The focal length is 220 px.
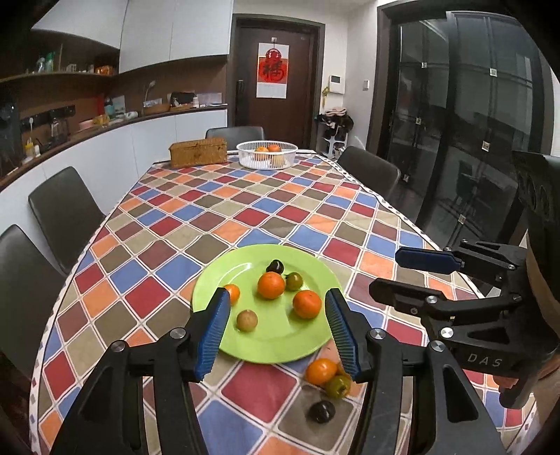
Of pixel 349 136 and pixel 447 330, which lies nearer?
pixel 447 330

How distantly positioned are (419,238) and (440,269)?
0.417m

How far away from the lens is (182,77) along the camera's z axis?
1.492 metres

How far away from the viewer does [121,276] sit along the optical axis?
0.326 metres

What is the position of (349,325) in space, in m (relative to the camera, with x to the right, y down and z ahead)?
(0.032, 0.039, 0.087)

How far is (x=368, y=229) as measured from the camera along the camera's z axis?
502mm

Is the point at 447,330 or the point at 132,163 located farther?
the point at 132,163

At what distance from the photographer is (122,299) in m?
0.285

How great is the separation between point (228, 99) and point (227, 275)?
2053 mm

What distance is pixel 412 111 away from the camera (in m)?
1.259

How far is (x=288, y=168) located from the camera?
2.793 ft

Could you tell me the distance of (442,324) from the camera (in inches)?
3.12

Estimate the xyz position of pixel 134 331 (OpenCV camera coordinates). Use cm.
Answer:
(-20.9, 13.7, 24.3)

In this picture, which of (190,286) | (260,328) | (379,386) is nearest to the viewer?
(379,386)

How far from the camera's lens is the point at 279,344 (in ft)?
0.801

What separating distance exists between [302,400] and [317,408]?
0.029 m

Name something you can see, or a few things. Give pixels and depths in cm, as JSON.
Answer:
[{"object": "brownish fruit", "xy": [247, 320], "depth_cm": 25.5}, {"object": "green fruit", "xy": [338, 386], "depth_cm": 18.8}, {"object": "dark fruit", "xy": [322, 411], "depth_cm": 16.7}, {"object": "dark plum", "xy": [275, 267], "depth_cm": 34.2}, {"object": "white basket", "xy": [267, 154], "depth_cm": 79.7}, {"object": "green tomato", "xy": [293, 281], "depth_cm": 31.9}]

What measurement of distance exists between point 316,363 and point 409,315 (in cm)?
19.0
